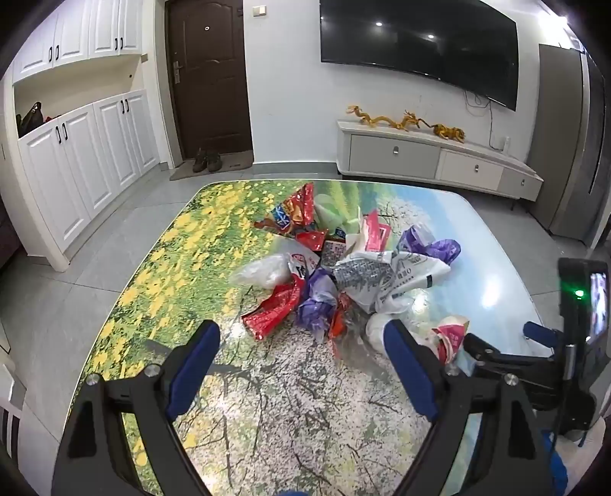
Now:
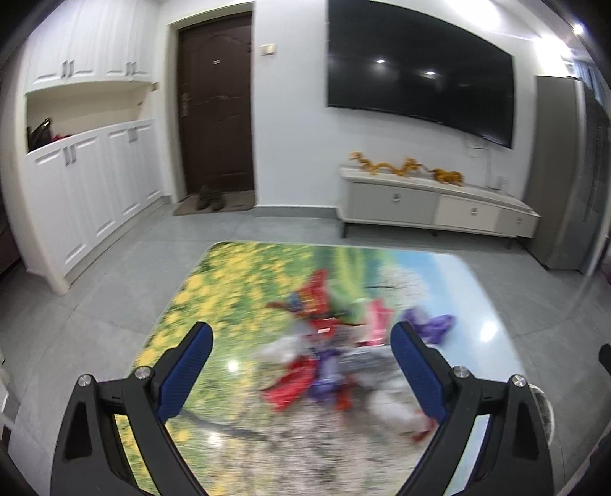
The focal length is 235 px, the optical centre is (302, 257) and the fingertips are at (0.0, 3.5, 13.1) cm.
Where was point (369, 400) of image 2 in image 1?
[367, 325]
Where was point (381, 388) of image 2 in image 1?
[382, 310]
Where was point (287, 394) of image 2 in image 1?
[270, 319]
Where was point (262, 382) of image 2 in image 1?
[244, 308]
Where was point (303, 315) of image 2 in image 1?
[290, 229]
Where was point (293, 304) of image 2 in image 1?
[278, 216]
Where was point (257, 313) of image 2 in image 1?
[244, 241]
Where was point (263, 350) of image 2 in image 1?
[246, 271]
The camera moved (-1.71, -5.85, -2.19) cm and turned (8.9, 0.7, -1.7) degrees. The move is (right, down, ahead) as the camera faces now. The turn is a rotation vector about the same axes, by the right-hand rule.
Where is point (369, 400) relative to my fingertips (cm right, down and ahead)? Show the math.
Same point in image 1: (367, 325)
Lens distortion: too large to triangulate
Depth ≈ 20.3 cm
Right of the camera ≈ 6.9 cm
Down from the camera ≈ 14.8 cm
From the fingertips = (right, down, depth) - fingertips = (6.9, 14.8, 20.3) - (0.0, 3.5, 13.1) = (6.9, 11.3, 7.2) cm
If I closed now, would that point be between the fingertips? no
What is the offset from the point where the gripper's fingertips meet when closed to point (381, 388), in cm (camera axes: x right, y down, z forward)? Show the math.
Same point in image 1: (382, 310)
Lens distortion: too large to triangulate
Depth ≈ 20.5 cm
Right of the camera ≈ 8.2 cm
Down from the camera ≈ 13.6 cm
From the fingertips = (right, down, depth) - fingertips = (8.2, 13.6, 20.5) - (0.0, 3.5, 13.1) = (8.2, 10.1, 7.4) cm
If I closed now, would that point be between the fingertips? no
